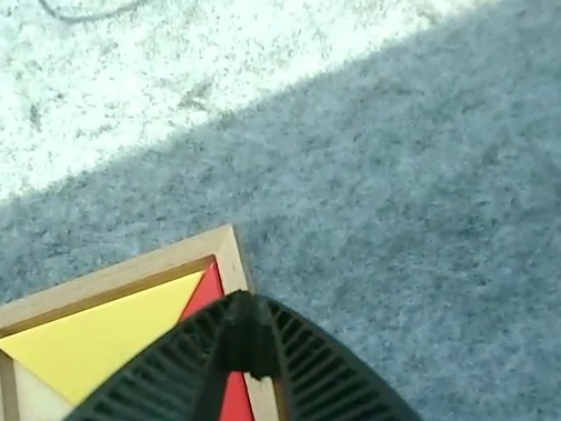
foreground pick, point (63, 403) vs the red triangle @ (232, 417) ... The red triangle @ (232, 417).
Euclidean the red triangle @ (232, 417)–point (420, 69) ... 14.0 cm.
direct distance point (531, 130)–point (63, 403) ... 20.0 cm.
point (192, 233) depth (from camera) ... 20.0 cm.
point (166, 184) distance from lens ... 20.7 cm.
nearest to cam (point (420, 69)|point (56, 96)) ... Point (420, 69).
depth at point (531, 130) ... 16.9 cm.
